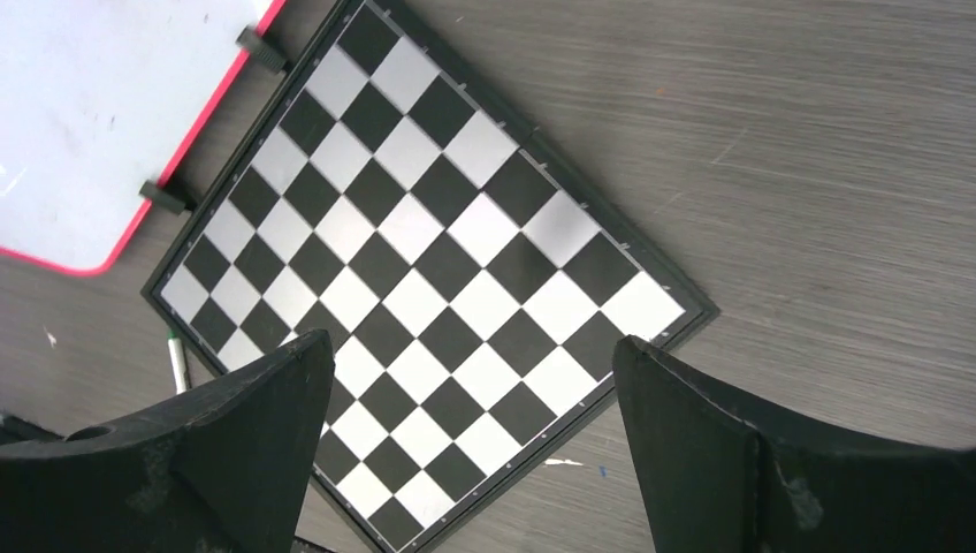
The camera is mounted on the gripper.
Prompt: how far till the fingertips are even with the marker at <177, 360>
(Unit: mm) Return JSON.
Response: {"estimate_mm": 145}

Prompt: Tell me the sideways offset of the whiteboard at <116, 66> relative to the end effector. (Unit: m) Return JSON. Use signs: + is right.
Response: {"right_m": -0.236}

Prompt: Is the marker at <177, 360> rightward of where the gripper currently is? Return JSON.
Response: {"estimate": false}

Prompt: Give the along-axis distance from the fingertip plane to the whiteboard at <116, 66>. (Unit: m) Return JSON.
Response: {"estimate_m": 0.235}

